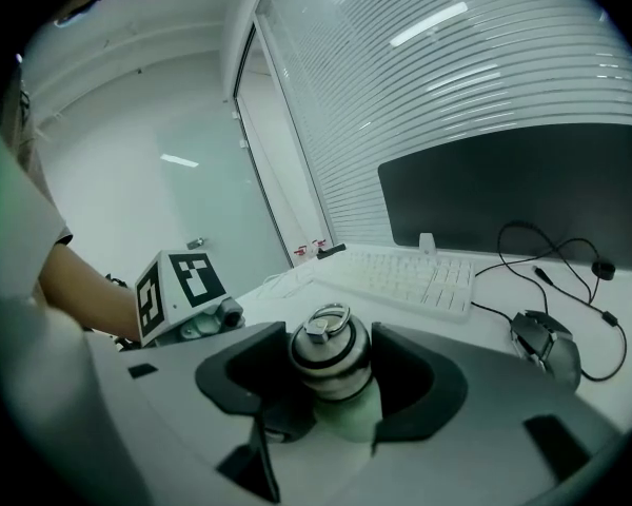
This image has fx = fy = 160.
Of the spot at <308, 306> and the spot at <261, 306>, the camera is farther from the spot at <261, 306>.
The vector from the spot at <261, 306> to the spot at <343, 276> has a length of 24cm.
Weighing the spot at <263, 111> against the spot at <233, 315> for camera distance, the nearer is the spot at <233, 315>.
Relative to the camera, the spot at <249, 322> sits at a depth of 37cm.
